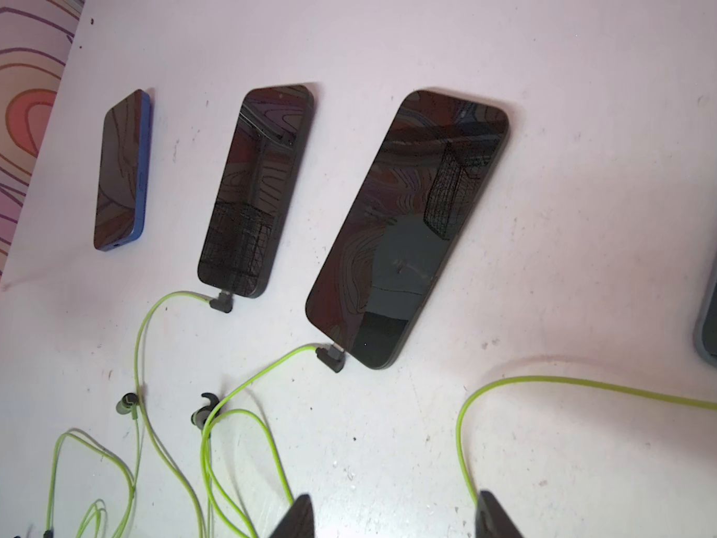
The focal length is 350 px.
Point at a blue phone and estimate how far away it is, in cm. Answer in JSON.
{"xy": [120, 212], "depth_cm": 34.3}
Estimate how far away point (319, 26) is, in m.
0.27
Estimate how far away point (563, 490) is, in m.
0.16
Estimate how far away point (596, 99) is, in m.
0.18
